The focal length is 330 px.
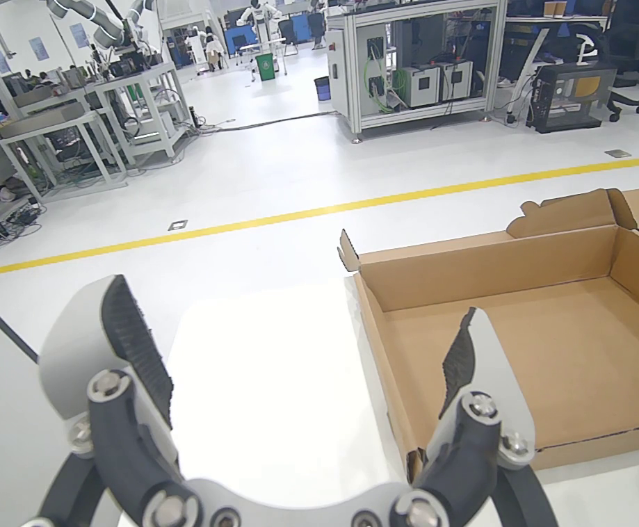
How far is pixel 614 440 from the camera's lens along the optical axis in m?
0.234

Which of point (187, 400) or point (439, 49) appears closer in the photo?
point (187, 400)

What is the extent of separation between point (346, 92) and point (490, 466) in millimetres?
3259

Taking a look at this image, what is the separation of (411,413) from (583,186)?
2.284 m

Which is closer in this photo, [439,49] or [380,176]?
[380,176]

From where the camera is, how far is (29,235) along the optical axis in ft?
8.282

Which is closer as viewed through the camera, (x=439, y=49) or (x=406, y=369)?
(x=406, y=369)

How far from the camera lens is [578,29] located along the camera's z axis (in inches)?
105.07

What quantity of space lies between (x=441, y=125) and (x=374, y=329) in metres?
3.192

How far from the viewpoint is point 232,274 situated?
173.4cm

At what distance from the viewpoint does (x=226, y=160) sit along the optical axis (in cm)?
314.6

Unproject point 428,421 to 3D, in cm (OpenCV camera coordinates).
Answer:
(9.9, 14.2, 29.4)

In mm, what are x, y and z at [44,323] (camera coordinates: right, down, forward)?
(-1459, 310, 1595)

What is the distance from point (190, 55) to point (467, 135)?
5.796m

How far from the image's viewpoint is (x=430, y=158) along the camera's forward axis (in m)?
2.530

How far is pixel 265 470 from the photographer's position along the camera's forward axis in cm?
27.8

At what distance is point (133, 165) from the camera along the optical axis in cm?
338.4

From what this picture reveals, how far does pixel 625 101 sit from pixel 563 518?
149.77 inches

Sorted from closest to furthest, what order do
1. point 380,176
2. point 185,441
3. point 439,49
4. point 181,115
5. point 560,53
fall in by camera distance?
point 185,441 → point 380,176 → point 560,53 → point 439,49 → point 181,115

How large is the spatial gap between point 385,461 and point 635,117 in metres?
3.764

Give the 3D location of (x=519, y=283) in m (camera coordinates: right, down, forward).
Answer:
(0.244, 0.024, 0.416)

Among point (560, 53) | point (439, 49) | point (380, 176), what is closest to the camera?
point (380, 176)

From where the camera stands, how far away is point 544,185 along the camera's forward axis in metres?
2.031
